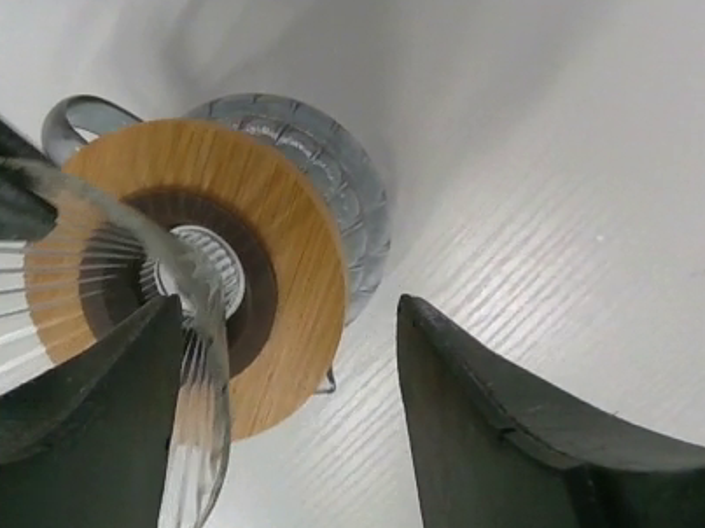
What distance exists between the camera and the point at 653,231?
0.931 feet

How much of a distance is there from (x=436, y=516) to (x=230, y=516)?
25.8 cm

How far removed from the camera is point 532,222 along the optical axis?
288 millimetres

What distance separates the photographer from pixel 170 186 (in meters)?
0.191

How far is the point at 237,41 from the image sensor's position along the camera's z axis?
28.2 centimetres

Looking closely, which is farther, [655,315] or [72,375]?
[655,315]

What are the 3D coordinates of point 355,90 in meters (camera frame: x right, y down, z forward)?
(0.001, -0.072, 0.282)

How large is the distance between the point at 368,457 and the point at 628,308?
0.432 ft

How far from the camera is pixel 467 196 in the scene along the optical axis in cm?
28.8

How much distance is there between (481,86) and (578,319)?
10.5 cm

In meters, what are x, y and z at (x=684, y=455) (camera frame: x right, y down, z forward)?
(0.032, 0.019, 0.070)

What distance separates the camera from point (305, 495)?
33.3 centimetres

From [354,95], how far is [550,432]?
0.734 ft

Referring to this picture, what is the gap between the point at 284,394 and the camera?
202 mm

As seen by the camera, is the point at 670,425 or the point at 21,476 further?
the point at 670,425

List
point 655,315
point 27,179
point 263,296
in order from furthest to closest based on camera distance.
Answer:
point 655,315 → point 263,296 → point 27,179

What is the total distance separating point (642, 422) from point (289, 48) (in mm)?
218

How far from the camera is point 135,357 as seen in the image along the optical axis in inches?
4.13

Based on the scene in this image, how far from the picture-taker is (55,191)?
14.2 centimetres

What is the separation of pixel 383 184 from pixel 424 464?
18.6 cm

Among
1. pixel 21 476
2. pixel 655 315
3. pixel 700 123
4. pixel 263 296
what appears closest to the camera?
pixel 21 476

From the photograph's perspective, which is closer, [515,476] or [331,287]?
[515,476]

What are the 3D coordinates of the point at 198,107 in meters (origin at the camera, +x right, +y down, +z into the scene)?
(-0.067, -0.068, 0.288)
